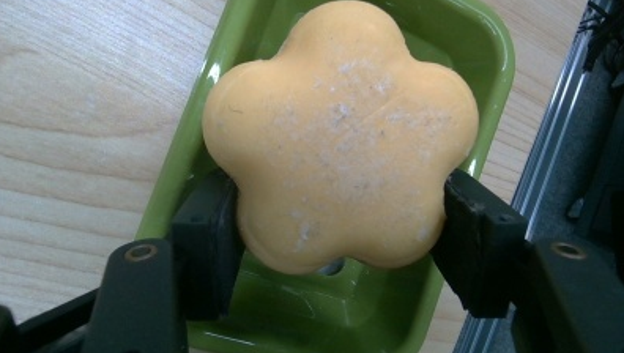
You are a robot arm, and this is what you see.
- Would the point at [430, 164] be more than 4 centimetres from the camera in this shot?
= Yes.
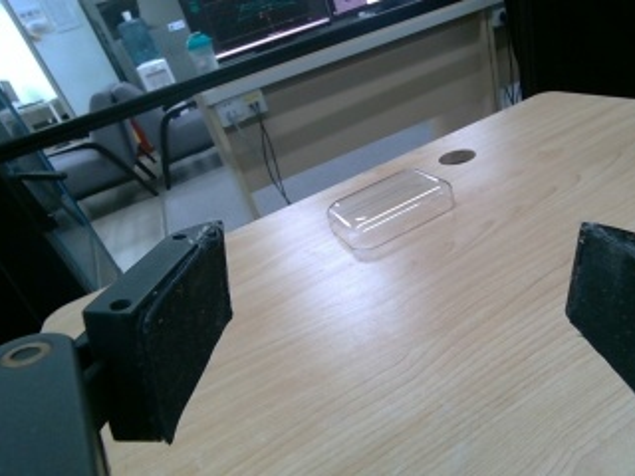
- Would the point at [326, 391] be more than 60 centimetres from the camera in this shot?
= No.
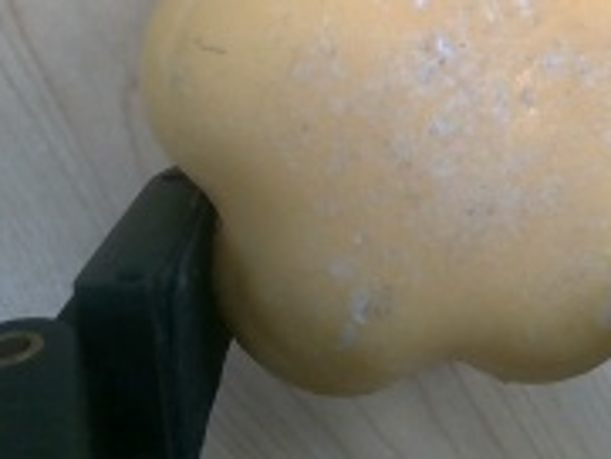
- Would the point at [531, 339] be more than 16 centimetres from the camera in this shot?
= No.
